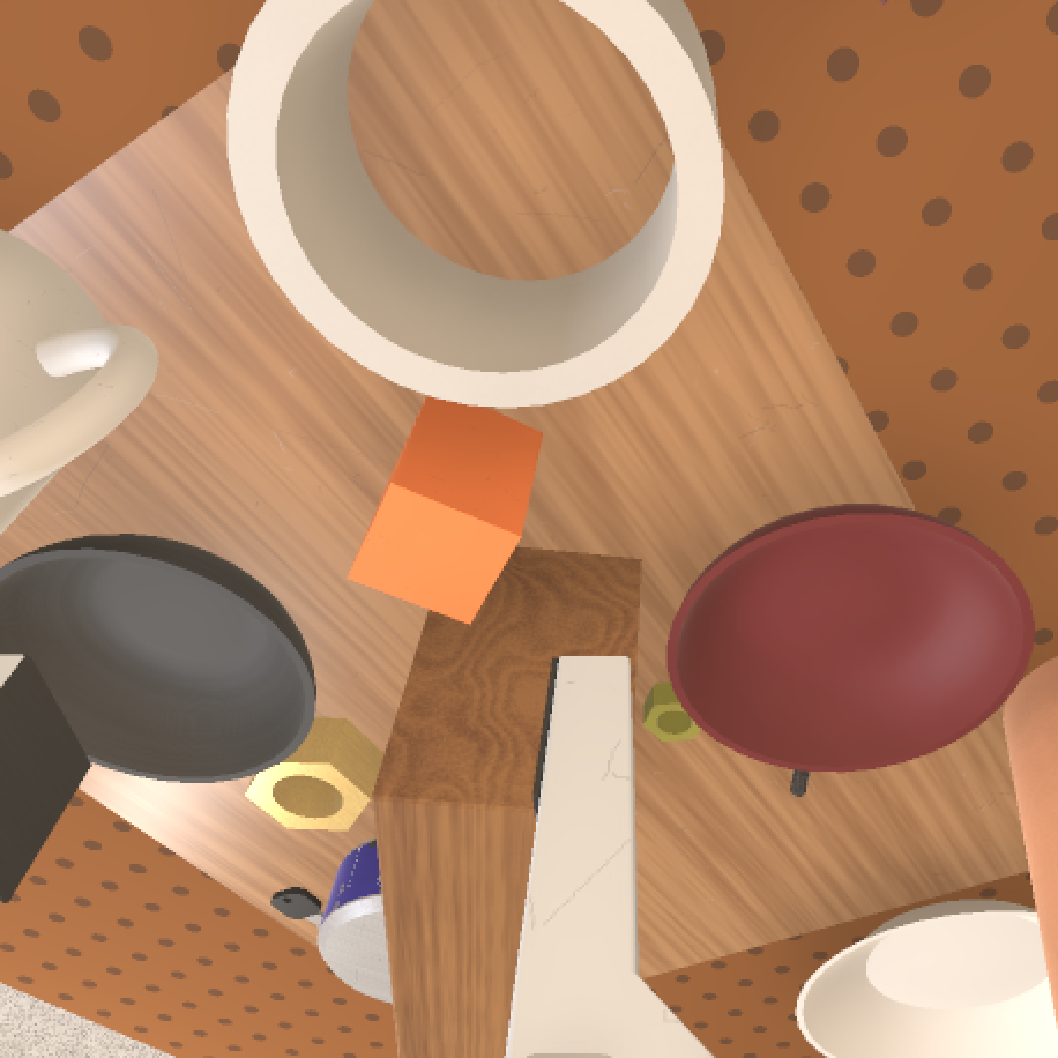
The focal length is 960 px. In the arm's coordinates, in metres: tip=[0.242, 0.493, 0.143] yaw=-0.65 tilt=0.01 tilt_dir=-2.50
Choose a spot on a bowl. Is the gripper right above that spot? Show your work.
Bowl: at (848, 638)
Spot straight below the gripper: (499, 241)
Error right in the picture ≈ 0.100 m
Error up in the picture ≈ -0.134 m
Picture right, in the arm's axes = (cos(yaw), sin(yaw)) = (cos(-0.65), sin(-0.65)) = (0.796, -0.605)
Picture up, in the arm's axes = (-sin(yaw), cos(yaw)) = (0.605, 0.796)
Move = error right · picture right + error up · picture up = 0.100 · (0.796, -0.605) + (-0.134) · (0.605, 0.796) = (-0.001, -0.167) m
New position = tip + move = (0.242, 0.493) + (-0.001, -0.167) = (0.241, 0.326) m
Distance to move = √((-0.001)² + (-0.167)²) = 0.167 m
Lined up (within 0.02 m)? 0.167 ≥ 0.02, so no
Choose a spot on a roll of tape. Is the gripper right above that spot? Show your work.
Roll of tape: at (396, 273)
Spot straight below the gripper: (499, 241)
Error right in the picture ≈ -0.021 m
Error up in the picture ≈ 0.001 m
Picture right, in the arm's axes = (cos(yaw), sin(yaw)) = (cos(-0.65), sin(-0.65)) = (0.796, -0.605)
Picture up, in the arm's axes = (-sin(yaw), cos(yaw)) = (0.605, 0.796)
Move = error right · picture right + error up · picture up = -0.021 · (0.796, -0.605) + 0.001 · (0.605, 0.796) = (-0.016, 0.014) m
New position = tip + move = (0.242, 0.493) + (-0.016, 0.014) = (0.226, 0.507) m
Distance to move = √((-0.016)² + 0.014²) = 0.021 m
Lined up (within 0.02 m)? 0.021 ≥ 0.02, so no
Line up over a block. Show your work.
Block: at (451, 509)
Spot straight below the gripper: (499, 241)
Error right in the picture ≈ -0.009 m
Error up in the picture ≈ -0.049 m
Picture right, in the arm's axes = (cos(yaw), sin(yaw)) = (cos(-0.65), sin(-0.65)) = (0.796, -0.605)
Picture up, in the arm's axes = (-sin(yaw), cos(yaw)) = (0.605, 0.796)
Move = error right · picture right + error up · picture up = -0.009 · (0.796, -0.605) + (-0.049) · (0.605, 0.796) = (-0.037, -0.034) m
New position = tip + move = (0.242, 0.493) + (-0.037, -0.034) = (0.205, 0.459) m
Distance to move = √((-0.037)² + (-0.034)²) = 0.050 m
Lined up before moving (within 0.02 m)? 0.050 ≥ 0.02, so no
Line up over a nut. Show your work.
Nut: at (666, 714)
Spot straight below the gripper: (499, 241)
Error right in the picture ≈ 0.041 m
Error up in the picture ≈ -0.174 m
Picture right, in the arm's axes = (cos(yaw), sin(yaw)) = (cos(-0.65), sin(-0.65)) = (0.796, -0.605)
Picture up, in the arm's axes = (-sin(yaw), cos(yaw)) = (0.605, 0.796)
Move = error right · picture right + error up · picture up = 0.041 · (0.796, -0.605) + (-0.174) · (0.605, 0.796) = (-0.073, -0.163) m
New position = tip + move = (0.242, 0.493) + (-0.073, -0.163) = (0.169, 0.330) m
Distance to move = √((-0.073)² + (-0.163)²) = 0.179 m
Lined up before moving (within 0.02 m)? 0.179 ≥ 0.02, so no
